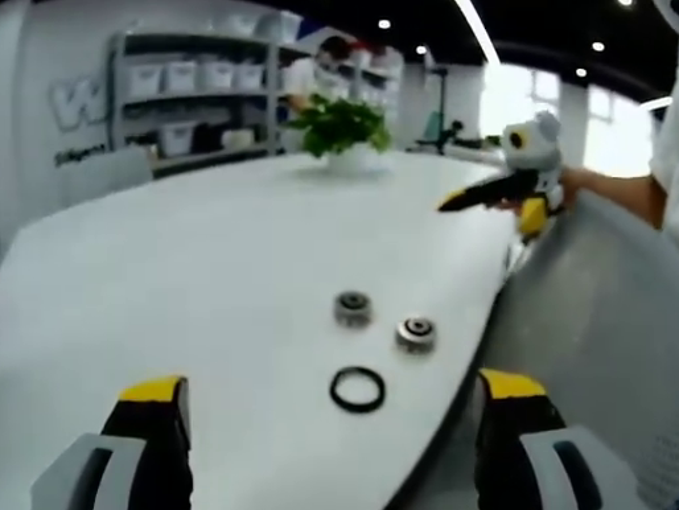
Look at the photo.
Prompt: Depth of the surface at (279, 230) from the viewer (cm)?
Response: Looks like 51.5 cm.

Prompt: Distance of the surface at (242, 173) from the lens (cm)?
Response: About 101.2 cm.

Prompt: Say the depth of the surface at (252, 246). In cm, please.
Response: Maybe 44.8 cm.

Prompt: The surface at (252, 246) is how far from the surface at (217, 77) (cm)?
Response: roughly 212.2 cm

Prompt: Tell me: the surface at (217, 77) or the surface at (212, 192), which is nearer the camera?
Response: The surface at (212, 192) is the nearer one.

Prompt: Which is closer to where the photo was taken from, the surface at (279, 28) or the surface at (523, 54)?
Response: The surface at (279, 28), I think.

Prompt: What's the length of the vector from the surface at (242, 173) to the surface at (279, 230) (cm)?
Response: It's about 62.3 cm.

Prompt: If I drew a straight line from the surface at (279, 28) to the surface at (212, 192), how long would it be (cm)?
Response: 239.5 cm or so.

